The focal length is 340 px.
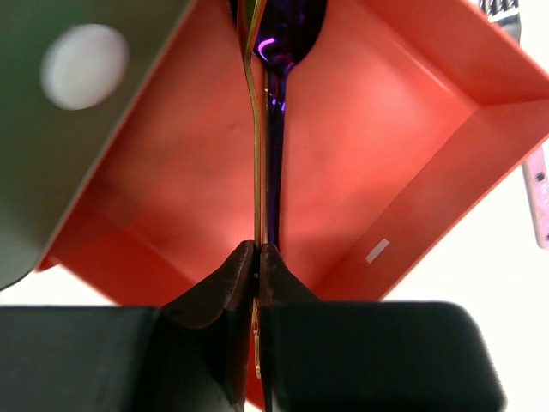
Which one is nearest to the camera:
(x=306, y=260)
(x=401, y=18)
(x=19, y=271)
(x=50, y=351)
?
(x=50, y=351)

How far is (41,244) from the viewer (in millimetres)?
128

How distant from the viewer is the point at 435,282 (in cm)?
26.4

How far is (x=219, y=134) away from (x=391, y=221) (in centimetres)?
10.4

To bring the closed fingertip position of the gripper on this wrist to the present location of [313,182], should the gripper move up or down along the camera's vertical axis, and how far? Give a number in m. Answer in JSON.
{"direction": "up", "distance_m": 0.033}

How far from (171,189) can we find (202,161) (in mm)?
25

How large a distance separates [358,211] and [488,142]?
7.2cm

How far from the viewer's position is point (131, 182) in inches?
7.68

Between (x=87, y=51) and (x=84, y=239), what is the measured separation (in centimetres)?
12.1

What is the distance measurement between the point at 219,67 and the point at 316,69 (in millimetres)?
52

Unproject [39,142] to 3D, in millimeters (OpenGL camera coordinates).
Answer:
(-62, 18, -88)

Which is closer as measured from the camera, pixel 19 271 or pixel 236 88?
pixel 19 271

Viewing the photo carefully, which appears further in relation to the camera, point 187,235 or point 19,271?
point 187,235

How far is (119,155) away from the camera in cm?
19.1

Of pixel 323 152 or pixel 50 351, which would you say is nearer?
pixel 50 351

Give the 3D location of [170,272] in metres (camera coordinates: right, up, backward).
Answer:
(-0.059, -0.036, -0.197)

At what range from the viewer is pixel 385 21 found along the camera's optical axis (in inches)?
6.45

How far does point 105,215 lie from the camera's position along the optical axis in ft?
0.645

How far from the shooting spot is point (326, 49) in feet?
0.565

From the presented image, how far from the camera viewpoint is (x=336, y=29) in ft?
0.555

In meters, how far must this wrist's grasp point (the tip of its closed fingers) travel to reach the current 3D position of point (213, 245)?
0.060

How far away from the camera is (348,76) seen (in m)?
0.175

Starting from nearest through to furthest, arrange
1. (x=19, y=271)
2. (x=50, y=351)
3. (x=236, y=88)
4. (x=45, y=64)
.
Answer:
1. (x=50, y=351)
2. (x=45, y=64)
3. (x=19, y=271)
4. (x=236, y=88)

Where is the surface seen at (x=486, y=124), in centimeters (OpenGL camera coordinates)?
(10.0, 4.0, -15.3)

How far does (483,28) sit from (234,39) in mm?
113

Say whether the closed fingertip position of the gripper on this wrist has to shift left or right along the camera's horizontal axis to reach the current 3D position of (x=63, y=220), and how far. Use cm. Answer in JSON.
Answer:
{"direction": "left", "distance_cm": 7.5}

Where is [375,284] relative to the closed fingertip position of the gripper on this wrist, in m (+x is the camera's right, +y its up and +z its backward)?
(0.050, -0.014, 0.006)
